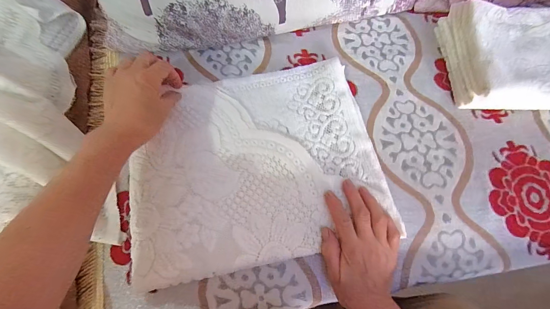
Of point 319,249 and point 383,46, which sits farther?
point 383,46

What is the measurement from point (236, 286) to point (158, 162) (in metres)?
0.210

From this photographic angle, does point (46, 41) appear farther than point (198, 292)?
Yes

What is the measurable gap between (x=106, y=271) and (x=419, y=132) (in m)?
0.525

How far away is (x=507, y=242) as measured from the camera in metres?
0.392

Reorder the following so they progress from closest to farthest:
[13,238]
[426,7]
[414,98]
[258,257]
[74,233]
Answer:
[13,238], [74,233], [258,257], [414,98], [426,7]

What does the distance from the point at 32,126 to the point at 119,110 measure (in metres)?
0.148

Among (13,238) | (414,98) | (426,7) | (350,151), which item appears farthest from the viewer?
(426,7)

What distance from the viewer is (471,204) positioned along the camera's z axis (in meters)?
0.400

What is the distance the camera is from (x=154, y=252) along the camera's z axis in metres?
0.353

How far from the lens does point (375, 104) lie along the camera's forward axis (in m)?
0.458

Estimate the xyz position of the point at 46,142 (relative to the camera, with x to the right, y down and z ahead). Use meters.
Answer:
(-0.311, -0.016, 0.358)

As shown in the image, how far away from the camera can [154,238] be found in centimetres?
35.9

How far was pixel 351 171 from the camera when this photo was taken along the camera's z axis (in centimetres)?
40.8

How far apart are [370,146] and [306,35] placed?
25.7 cm

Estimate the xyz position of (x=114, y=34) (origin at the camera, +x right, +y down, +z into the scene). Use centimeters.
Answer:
(-27.6, -20.7, 45.3)

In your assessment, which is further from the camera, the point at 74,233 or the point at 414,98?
the point at 414,98

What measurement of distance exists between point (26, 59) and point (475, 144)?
2.439ft

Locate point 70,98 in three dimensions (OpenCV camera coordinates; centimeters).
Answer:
(-33.6, -9.2, 43.2)

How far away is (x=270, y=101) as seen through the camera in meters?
0.450

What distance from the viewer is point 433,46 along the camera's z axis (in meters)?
0.510

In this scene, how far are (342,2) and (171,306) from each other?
545mm

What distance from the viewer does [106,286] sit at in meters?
0.362
